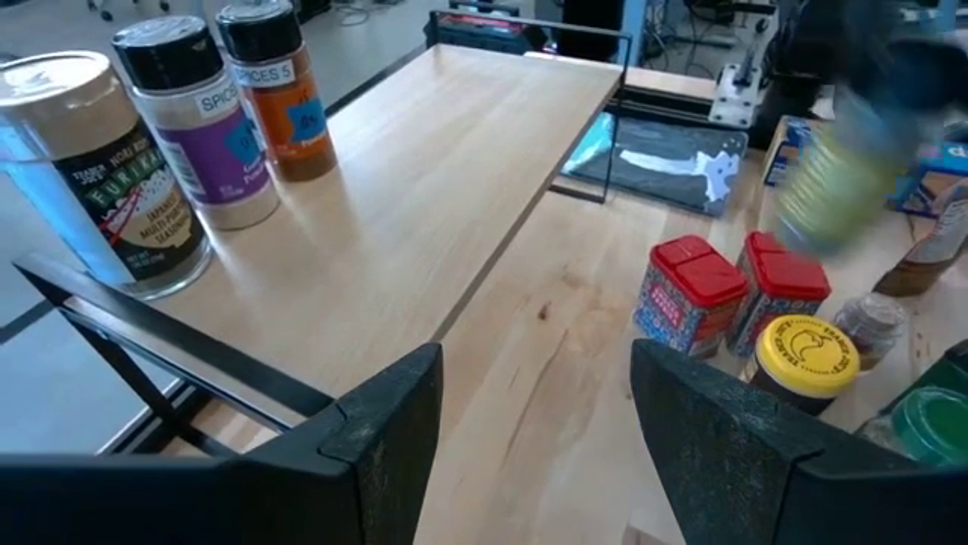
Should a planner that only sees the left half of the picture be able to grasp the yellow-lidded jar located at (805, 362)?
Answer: No.
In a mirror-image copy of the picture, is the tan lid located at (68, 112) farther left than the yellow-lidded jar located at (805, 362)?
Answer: No.
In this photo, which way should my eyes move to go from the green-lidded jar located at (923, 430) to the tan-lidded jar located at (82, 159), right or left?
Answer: Left.
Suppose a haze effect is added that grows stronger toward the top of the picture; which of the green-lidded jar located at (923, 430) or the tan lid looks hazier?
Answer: The tan lid.
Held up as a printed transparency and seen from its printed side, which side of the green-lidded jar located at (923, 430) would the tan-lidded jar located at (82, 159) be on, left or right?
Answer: Left.
